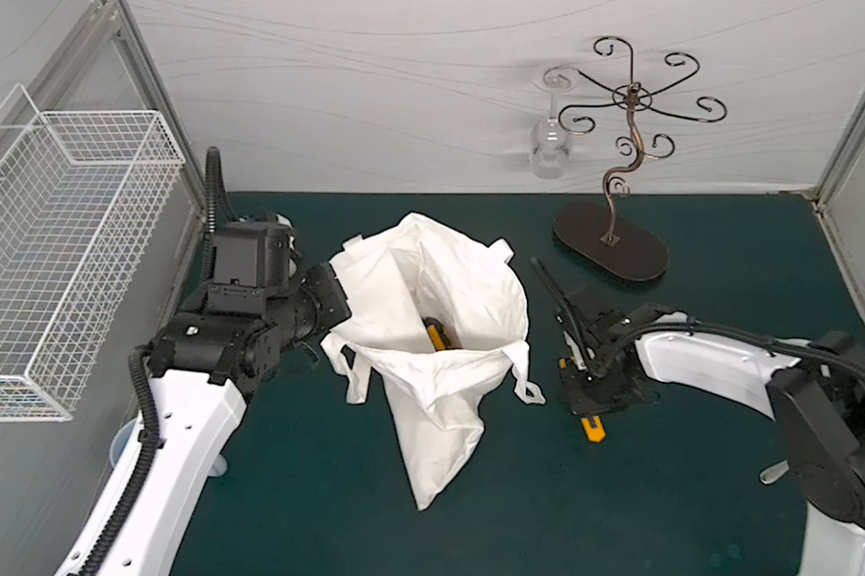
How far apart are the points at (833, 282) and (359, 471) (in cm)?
86.1
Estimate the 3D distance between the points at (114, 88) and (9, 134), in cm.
27.7
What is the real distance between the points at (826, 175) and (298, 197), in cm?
102.0
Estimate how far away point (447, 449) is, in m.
0.854
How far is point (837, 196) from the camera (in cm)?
125.1
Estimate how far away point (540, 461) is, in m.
0.904
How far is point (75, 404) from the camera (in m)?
0.613
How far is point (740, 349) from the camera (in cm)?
59.5
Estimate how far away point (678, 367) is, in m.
0.652
